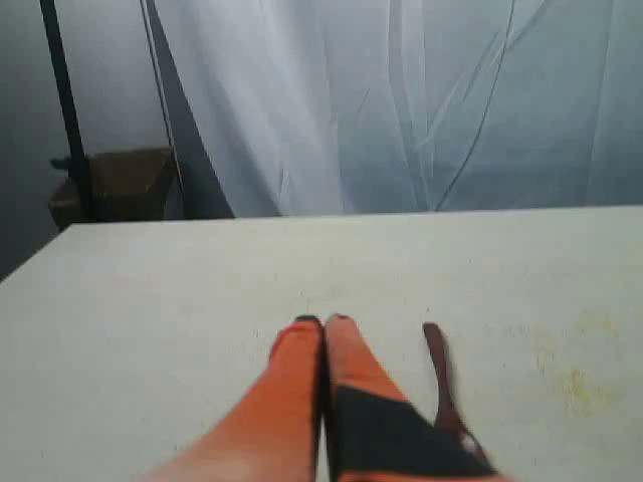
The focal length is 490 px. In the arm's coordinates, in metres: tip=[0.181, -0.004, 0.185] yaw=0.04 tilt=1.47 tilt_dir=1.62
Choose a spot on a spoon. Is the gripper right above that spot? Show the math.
Spoon: pixel (439, 377)
Going straight down, the gripper lands: below the picture
Offset right in the picture ≈ 0.084 m
Offset up in the picture ≈ 0.210 m
Picture right, in the arm's axes = (cos(yaw), sin(yaw)) = (cos(0.04), sin(0.04)) = (0.999, 0.040)
Picture up, in the arm's axes = (-sin(yaw), cos(yaw)) = (-0.040, 0.999)
Move = offset right × picture right + offset up × picture up = 0.084 × (0.999, 0.040) + 0.210 × (-0.040, 0.999) = (0.076, 0.213) m
Goal = tip + move = (0.181, -0.004) + (0.076, 0.213) = (0.257, 0.209) m
Length of the move = √(0.076² + 0.213²) = 0.226 m
Lined up (within 0.02 m)? 0.226 ≥ 0.02, so no
